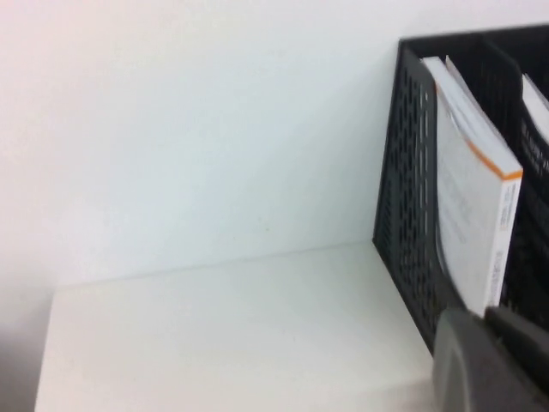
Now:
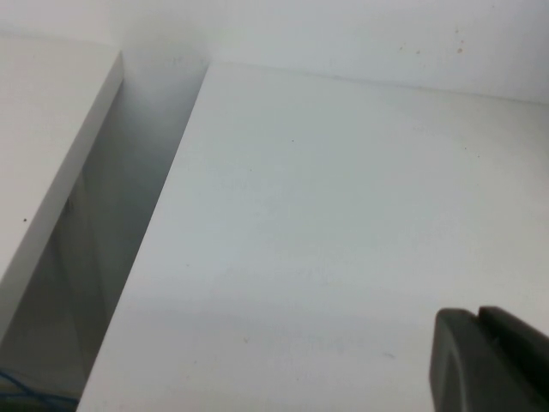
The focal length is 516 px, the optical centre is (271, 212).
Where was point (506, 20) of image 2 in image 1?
[289, 204]
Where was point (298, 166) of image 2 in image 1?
out of view
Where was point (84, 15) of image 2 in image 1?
out of view
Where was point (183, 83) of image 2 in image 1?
[26, 318]
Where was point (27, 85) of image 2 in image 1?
out of view
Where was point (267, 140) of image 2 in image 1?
[101, 391]
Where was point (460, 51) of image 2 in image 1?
[260, 233]
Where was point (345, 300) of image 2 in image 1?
out of view
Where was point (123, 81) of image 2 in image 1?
out of view
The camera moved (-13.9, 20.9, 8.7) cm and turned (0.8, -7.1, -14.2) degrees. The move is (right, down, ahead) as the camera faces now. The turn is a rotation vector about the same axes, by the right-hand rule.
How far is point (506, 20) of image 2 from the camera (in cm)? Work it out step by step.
Match in image 1: (289, 204)
Lens distortion: small
With the camera's turn undone = (289, 204) rotated by (-0.8, 7.1, 14.2) degrees = (354, 224)
Parallax in y = 224 - 20 = 204 px
Pixels from centre = 224 - 212 = 12 px
Depth = (focal length * move down - pixels from centre * move ahead) / parallax = (516 * 20.9 - 12 * 8.7) / 204 = (10784.4 - 104.4) / 204 = 10680 / 204 = 52.4 cm
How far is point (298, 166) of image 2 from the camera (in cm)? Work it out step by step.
Match in image 1: out of view, so can't triangulate
Depth by eye: about 42.2 cm
